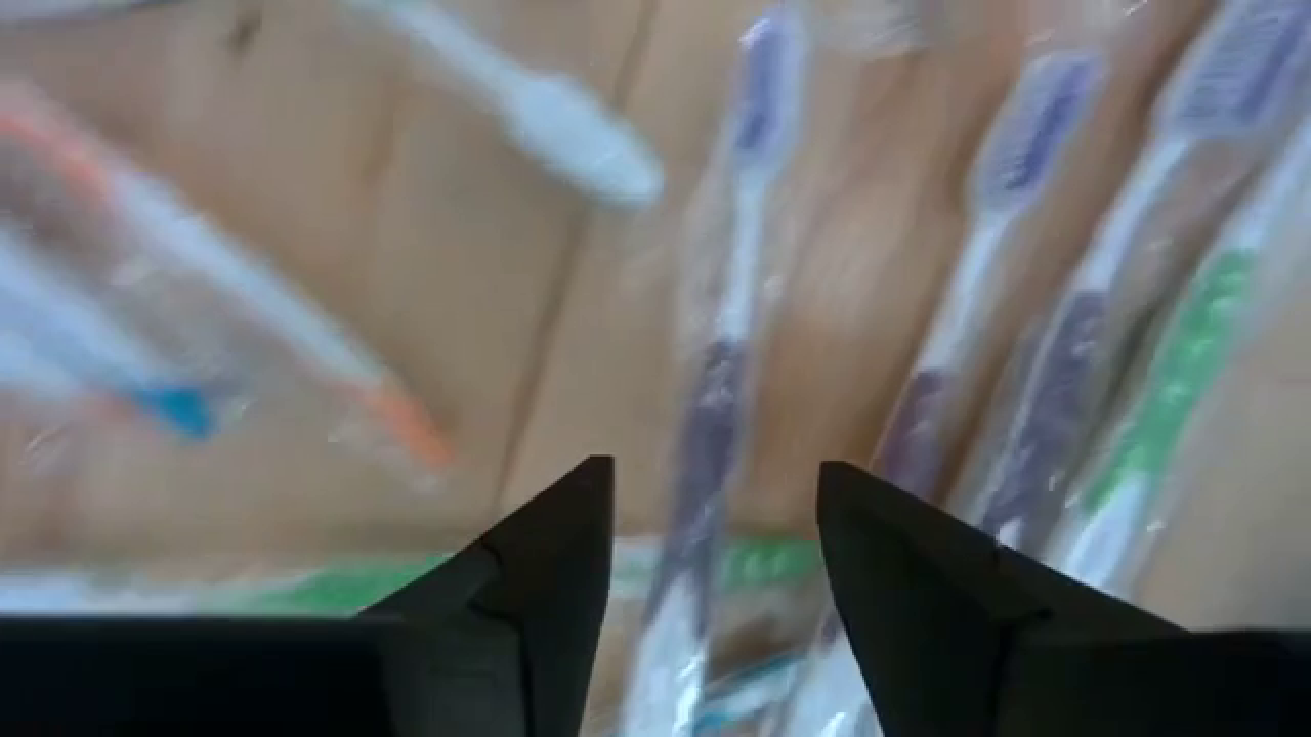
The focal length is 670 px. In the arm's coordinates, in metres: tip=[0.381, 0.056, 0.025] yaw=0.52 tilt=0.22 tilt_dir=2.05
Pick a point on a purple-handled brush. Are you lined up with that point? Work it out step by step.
Purple-handled brush: pixel (713, 443)
Where the gripper would land: (702, 433)
Offset right in the image ~ 0.003 m
Offset up in the image ~ -0.001 m
Image right, in the arm's axes = (cos(yaw), sin(yaw)) = (cos(0.52), sin(0.52)) = (0.868, 0.497)
Image up, in the arm's axes = (-sin(yaw), cos(yaw)) = (-0.497, 0.868)
Move = offset right * image right + offset up * image up = 0.003 * (0.868, 0.497) + (-0.001) * (-0.497, 0.868) = (0.003, 0.001) m
Target = tip + move = (0.381, 0.056) + (0.003, 0.001) = (0.384, 0.057) m
Distance to move = sqrt(0.003**2 + 0.001**2) = 0.003 m
Lined up (within 0.02 m)? 0.003 < 0.02, so yes
